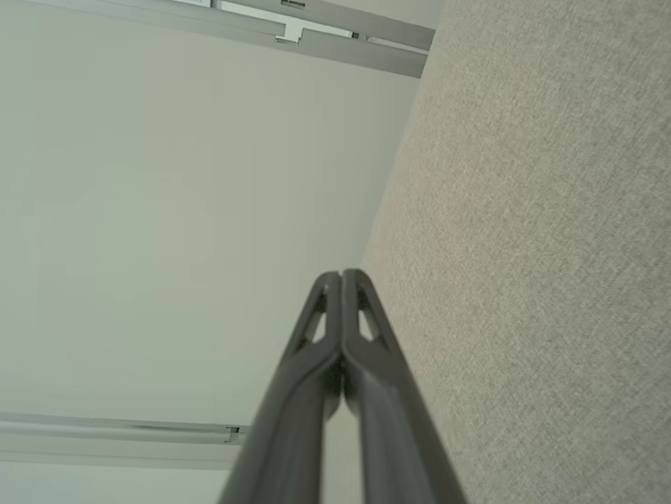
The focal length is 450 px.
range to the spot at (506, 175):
24.3 centimeters
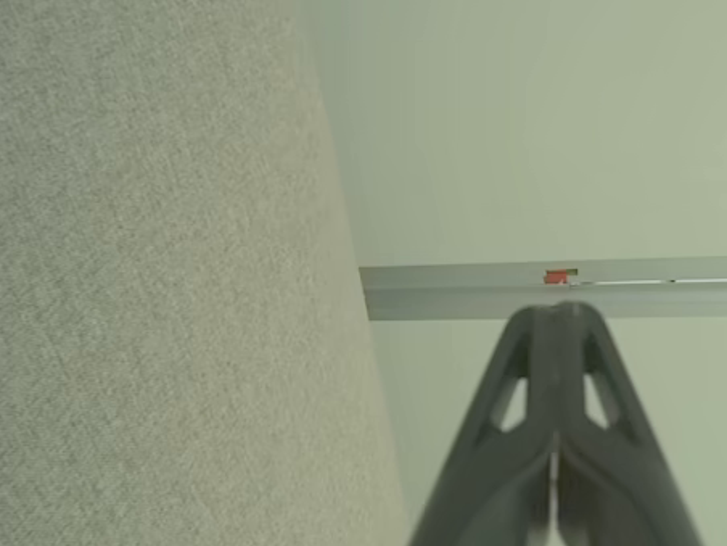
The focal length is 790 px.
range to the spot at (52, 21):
24.4 centimeters
